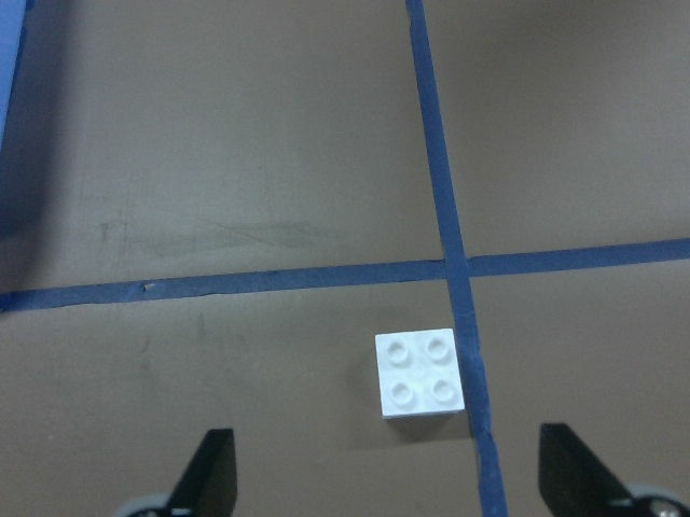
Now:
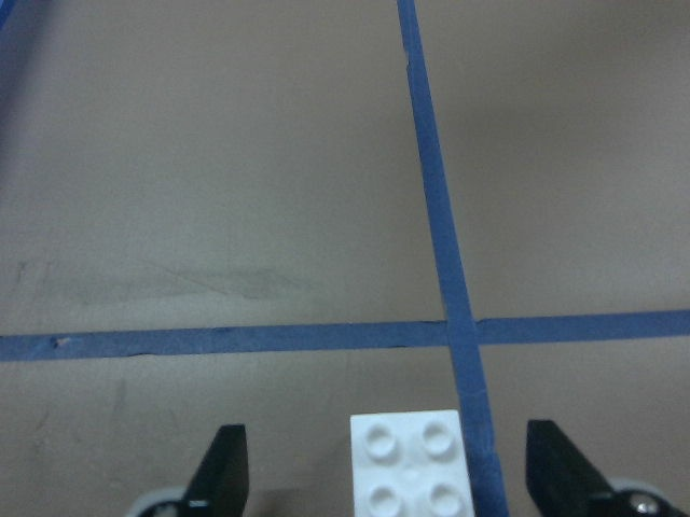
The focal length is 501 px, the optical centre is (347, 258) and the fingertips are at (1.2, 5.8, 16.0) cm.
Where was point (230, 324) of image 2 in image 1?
[277, 268]
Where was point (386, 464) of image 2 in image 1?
[402, 367]
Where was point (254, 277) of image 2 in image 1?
[292, 229]
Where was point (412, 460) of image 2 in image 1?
[420, 364]
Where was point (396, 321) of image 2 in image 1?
[405, 261]
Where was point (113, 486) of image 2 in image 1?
[207, 389]
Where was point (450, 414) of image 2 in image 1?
[447, 331]
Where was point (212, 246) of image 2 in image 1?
[255, 204]
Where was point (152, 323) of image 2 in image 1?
[216, 269]
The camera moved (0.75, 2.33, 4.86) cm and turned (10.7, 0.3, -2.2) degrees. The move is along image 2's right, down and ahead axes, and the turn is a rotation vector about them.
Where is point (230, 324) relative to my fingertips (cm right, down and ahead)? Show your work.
Same point in image 1: (277, 268)
Lens distortion: small
Corrected for the turn = (277, 268) rotated by (-10.7, -0.3, 2.2) degrees = (271, 360)
Shift in x = 271 − 230 = 41 px
Pixels from centre = 271 − 347 = -76 px
Depth = (focal length × move right − pixels from centre × move ahead) ÷ shift = (501 × 0.75 − (-76) × 4.86) ÷ 41 = (375.75 − (-369.36)) ÷ 41 = 745.11 ÷ 41 = 18.2 cm
Right of the camera = (x − centre x) × depth ÷ focal length = (230 − 347) × 18.2 ÷ 501 = -4.3 cm
Down from the camera = (y − centre y) × depth ÷ focal length = (324 − 258) × 18.2 ÷ 501 = 2.4 cm
Offset = (right, down, depth) − fingertips = (-4.3, 2.4, 18.2) − (1.2, 5.8, 16.0) = (-5.5, -3.4, 2.2) cm
Would closing now pinch that exact spot? no
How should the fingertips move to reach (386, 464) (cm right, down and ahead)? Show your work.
Same point in image 1: (402, 367)
Lens distortion: small
Corrected for the turn = (402, 367) rotated by (-10.7, -0.3, 2.2) degrees = (396, 472)
Shift in x = 396 − 386 = 10 px
Pixels from centre = 396 − 347 = 49 px
Depth = (focal length × move right − pixels from centre × move ahead) ÷ shift = (501 × 0.75 − 49 × 4.86) ÷ 10 = (375.75 − 238.14) ÷ 10 = 137.61 ÷ 10 = 13.8 cm
Right of the camera = (x − centre x) × depth ÷ focal length = (386 − 347) × 13.8 ÷ 501 = 1.1 cm
Down from the camera = (y − centre y) × depth ÷ focal length = (464 − 258) × 13.8 ÷ 501 = 5.7 cm
Offset = (right, down, depth) − fingertips = (1.1, 5.7, 13.8) − (1.2, 5.8, 16.0) = (-0.1, -0.1, -2.2) cm
Would closing now pinch that exact spot? yes
